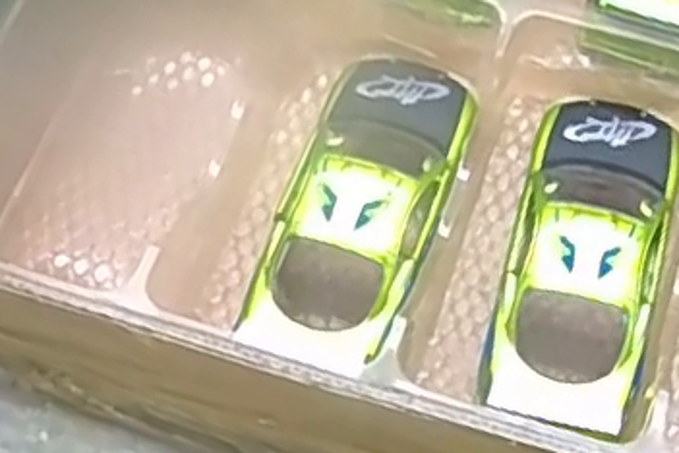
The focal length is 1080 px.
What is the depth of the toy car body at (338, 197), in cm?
36.7
